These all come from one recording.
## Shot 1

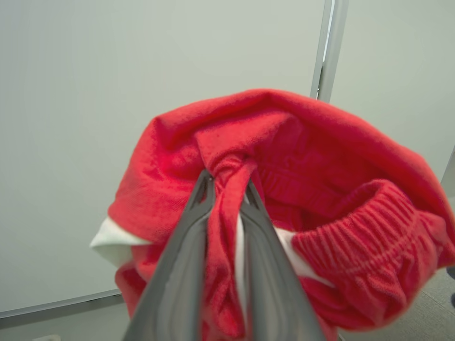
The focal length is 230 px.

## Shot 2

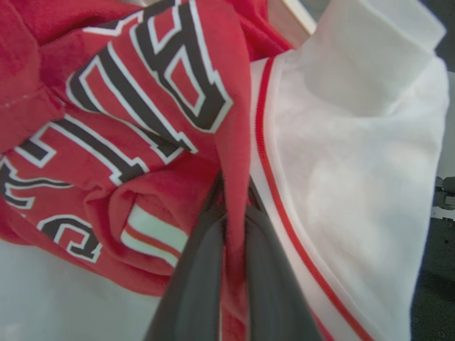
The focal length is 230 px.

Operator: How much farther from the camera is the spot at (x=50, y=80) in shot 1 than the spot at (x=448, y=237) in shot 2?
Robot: 11.9 centimeters.
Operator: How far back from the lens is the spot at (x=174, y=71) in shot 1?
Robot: About 51.7 centimeters.
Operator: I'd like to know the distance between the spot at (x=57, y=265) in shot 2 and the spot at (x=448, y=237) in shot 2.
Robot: About 43.6 centimeters.
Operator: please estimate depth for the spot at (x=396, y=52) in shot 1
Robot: About 80.2 centimeters.
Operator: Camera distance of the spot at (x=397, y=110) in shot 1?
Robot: About 91.3 centimeters.
